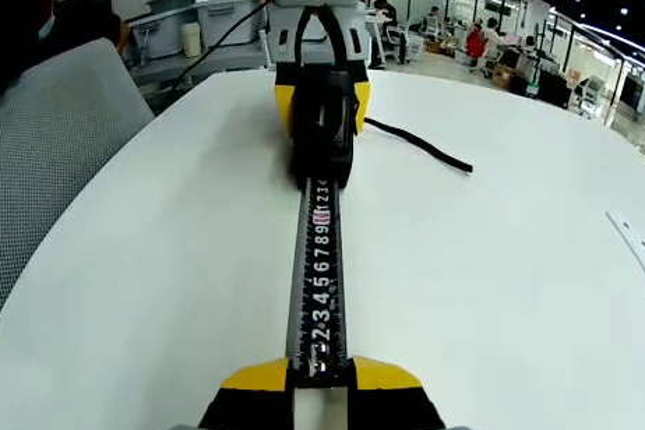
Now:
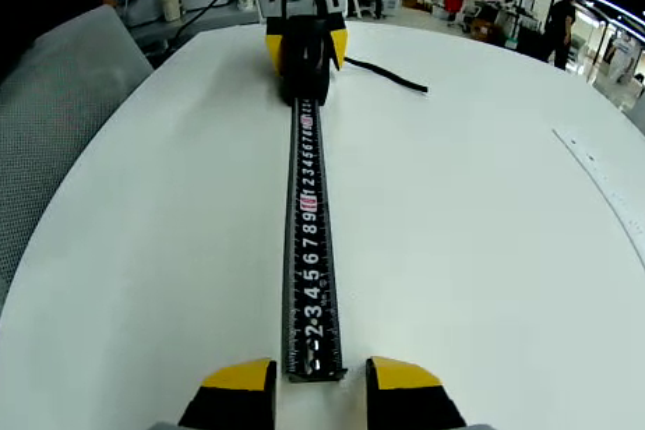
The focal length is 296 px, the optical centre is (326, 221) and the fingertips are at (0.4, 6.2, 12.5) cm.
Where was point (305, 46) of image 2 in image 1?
[321, 106]
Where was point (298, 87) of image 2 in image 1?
[307, 165]
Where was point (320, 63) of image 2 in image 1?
[341, 132]
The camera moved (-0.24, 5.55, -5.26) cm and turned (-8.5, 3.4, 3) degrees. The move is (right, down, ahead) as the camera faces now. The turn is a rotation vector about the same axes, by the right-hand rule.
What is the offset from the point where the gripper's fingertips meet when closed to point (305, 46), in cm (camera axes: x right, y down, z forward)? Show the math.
In image 1: (321, 106)
Lens distortion: too large to triangulate
Depth by eye: about 24.5 cm
Right of the camera: about -2.0 cm
Down from the camera: about -16.6 cm
Offset = (right, down, depth) - fingertips = (-2.0, -16.6, 24.5) - (0.4, 6.2, 12.5) = (-2.4, -22.8, 12.0) cm
If I closed now, would that point be between the fingertips? no
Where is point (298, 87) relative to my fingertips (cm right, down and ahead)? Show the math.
In image 1: (307, 165)
Lens distortion: too large to triangulate
Depth by eye: about 26.6 cm
Right of the camera: about -2.8 cm
Down from the camera: about -13.1 cm
Offset = (right, down, depth) - fingertips = (-2.8, -13.1, 26.6) - (0.4, 6.2, 12.5) = (-3.2, -19.3, 14.1) cm
If I closed now, would that point be between the fingertips? no
